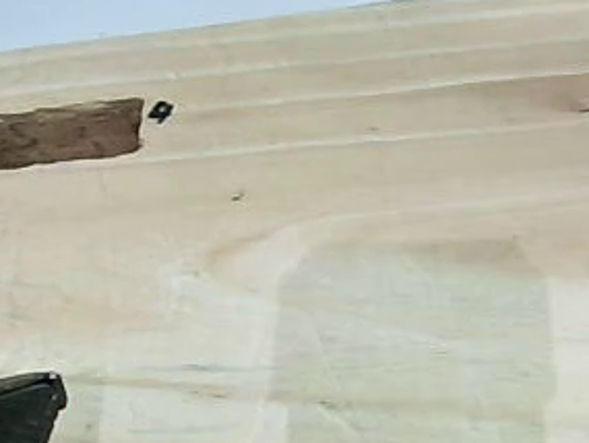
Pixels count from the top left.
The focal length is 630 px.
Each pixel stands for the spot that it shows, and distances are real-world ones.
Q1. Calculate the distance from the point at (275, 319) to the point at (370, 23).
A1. 7.2 cm

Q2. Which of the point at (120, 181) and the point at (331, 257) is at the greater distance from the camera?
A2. the point at (120, 181)

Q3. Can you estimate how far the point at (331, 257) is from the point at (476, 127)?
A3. 3.9 cm

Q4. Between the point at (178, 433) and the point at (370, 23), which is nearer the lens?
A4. the point at (178, 433)

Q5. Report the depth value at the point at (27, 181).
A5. 14.1 cm

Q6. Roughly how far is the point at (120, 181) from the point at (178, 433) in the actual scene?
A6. 5.9 cm

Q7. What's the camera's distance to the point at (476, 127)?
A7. 12.4 cm

